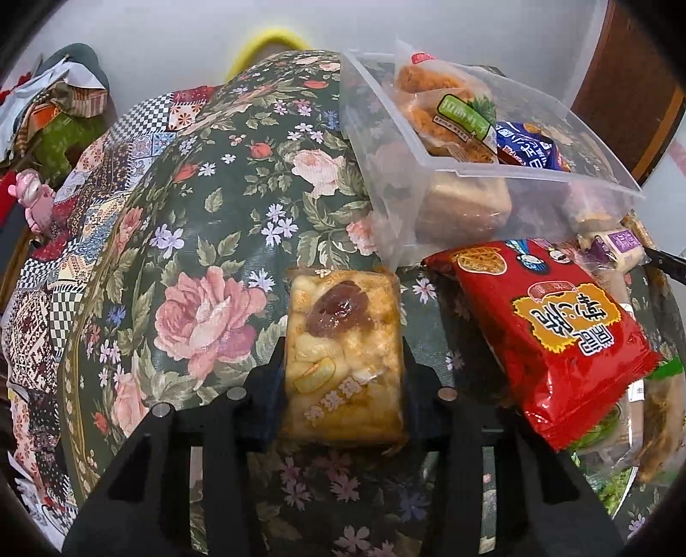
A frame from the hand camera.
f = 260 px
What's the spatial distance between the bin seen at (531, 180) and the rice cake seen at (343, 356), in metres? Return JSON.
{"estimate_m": 0.105}

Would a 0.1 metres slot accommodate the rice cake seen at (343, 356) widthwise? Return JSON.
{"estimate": true}

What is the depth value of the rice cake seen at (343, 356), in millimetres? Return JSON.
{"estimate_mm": 96}

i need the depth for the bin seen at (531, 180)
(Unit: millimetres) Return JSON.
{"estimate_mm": 84}

